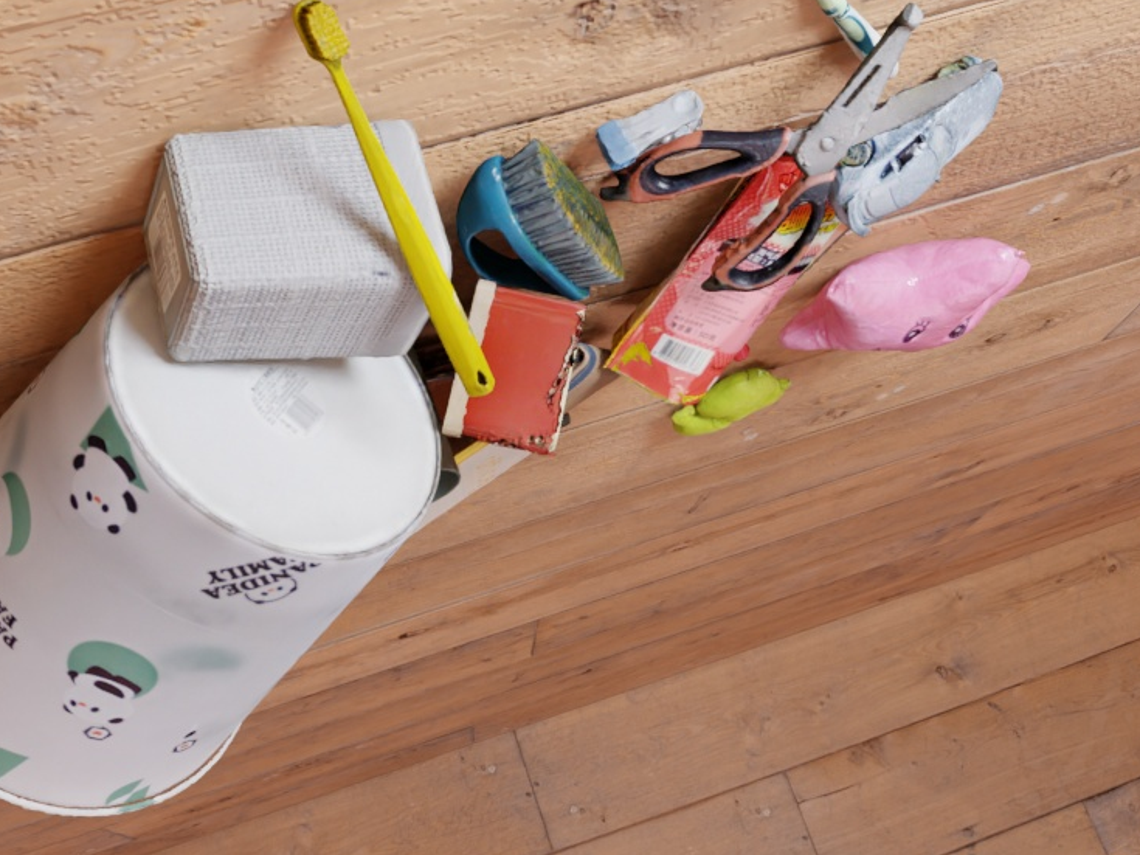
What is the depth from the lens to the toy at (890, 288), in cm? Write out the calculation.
Opposite edges: (792, 319), (1026, 276)
True size across the view ≈ 17.3 cm
Size in pixels = √((1026 − 792)² + (319 − 276)²) = 238 px
Focal length ≈ 1420 px
Depth = focal length × true size ÷ size in pixels = 1420 × 17.3 ÷ 238 = 103.2 cm
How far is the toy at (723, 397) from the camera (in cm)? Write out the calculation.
Opposite edges: (676, 431), (786, 379)
True size across the view ≈ 10.4 cm
Size in pixels = √((786 − 676)² + (431 − 379)²) = 122 px
Depth = focal length × true size ÷ size in pixels = 1420 × 10.4 ÷ 122 = 121.0 cm
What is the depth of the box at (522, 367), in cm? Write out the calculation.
Opposite edges: (529, 290), (496, 444)
True size across the view ≈ 9.0 cm
Size in pixels = √((529 − 496)² + (444 − 290)²) = 157 px
Depth = focal length × true size ÷ size in pixels = 1420 × 9.0 ÷ 157 = 81.4 cm
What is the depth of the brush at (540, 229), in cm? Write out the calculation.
Opposite edges: (456, 229), (612, 229)
True size across the view ≈ 8.4 cm
Size in pixels = 612 − 456 = 156 px
Depth = focal length × true size ÷ size in pixels = 1420 × 8.4 ÷ 156 = 76.5 cm
